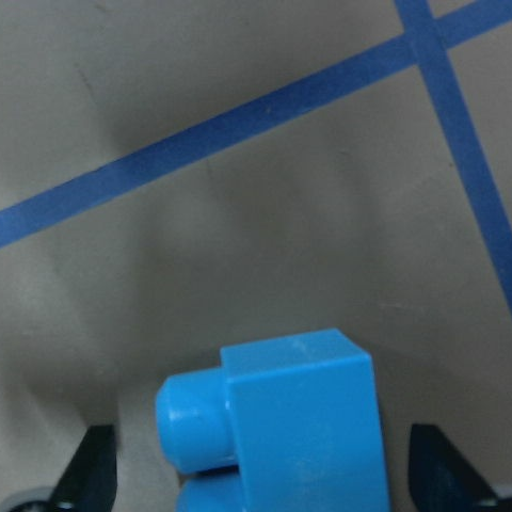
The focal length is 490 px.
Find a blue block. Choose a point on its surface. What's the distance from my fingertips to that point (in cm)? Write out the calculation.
Where the fingertips would meet: pixel (266, 435), depth ~ 16.0 cm
Blue block: pixel (285, 415), depth ~ 12.6 cm
Ahead = object depth - fingertip depth = 12.6 - 16.0 = -3.4 cm
Right of the fingertips ~ 0.2 cm
Down from the fingertips ~ -1.7 cm
Total distance = sqrt(ahead**2 + right**2 + down**2) = sqrt((-3.4)**2 + 0.2**2 + (-1.7)**2) = 3.8 cm
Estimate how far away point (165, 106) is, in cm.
14.9
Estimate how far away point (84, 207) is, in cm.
15.0
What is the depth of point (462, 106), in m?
0.156
